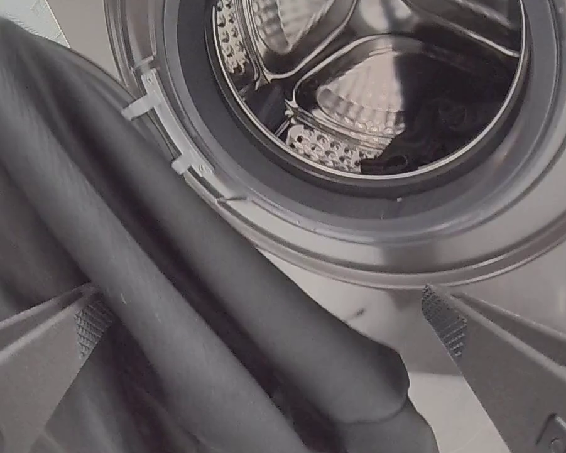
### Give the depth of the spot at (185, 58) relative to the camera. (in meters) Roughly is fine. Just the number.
0.27

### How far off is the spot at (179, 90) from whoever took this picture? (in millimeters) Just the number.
283

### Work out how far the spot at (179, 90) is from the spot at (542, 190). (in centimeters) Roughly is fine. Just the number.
32

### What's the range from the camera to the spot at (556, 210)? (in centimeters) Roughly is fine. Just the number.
22

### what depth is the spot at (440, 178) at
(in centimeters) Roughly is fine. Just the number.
30

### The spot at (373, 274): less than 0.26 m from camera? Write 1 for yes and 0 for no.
0

